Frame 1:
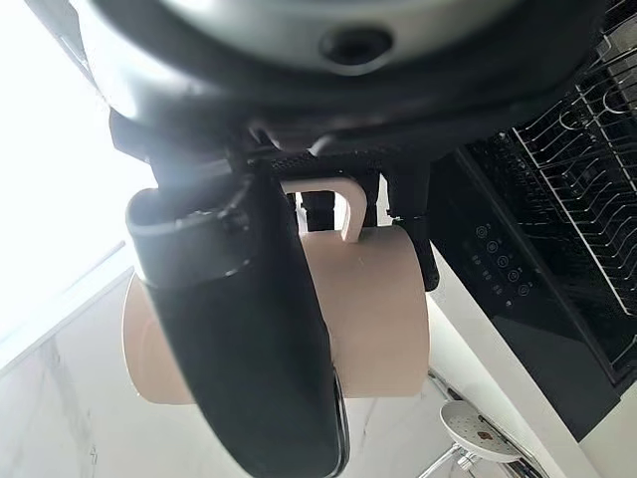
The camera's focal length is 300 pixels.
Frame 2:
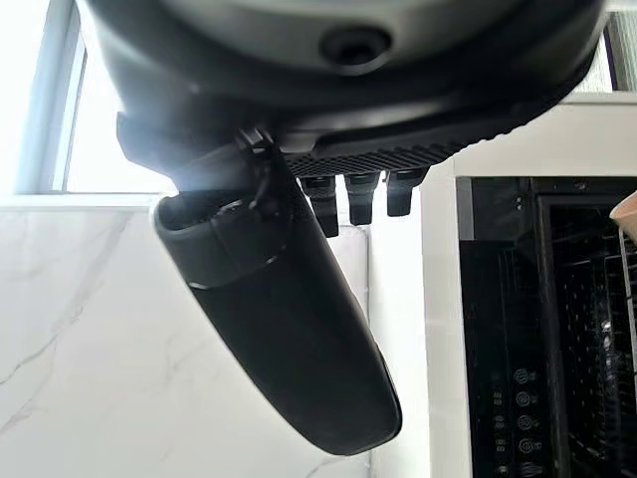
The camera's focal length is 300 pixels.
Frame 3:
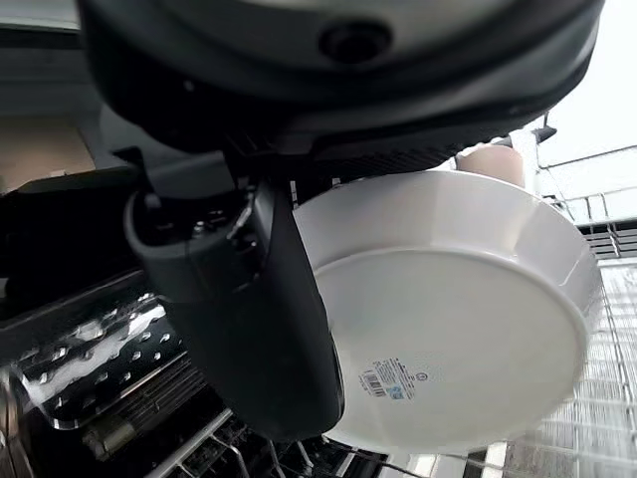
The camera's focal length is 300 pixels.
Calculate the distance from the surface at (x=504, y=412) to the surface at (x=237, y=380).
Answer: Approximately 13.9cm.
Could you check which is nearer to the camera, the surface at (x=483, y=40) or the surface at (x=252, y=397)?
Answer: The surface at (x=483, y=40).
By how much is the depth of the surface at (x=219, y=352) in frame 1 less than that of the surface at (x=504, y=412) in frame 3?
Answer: 8.3cm.
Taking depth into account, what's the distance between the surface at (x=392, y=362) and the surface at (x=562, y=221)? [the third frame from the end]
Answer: Approximately 40.4cm.
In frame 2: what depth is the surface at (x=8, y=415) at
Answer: Approximately 52.7cm.
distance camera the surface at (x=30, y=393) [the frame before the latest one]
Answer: Approximately 53.4cm.
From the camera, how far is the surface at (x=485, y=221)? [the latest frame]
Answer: Approximately 10.1cm.
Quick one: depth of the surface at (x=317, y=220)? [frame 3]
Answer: Approximately 11.3cm.
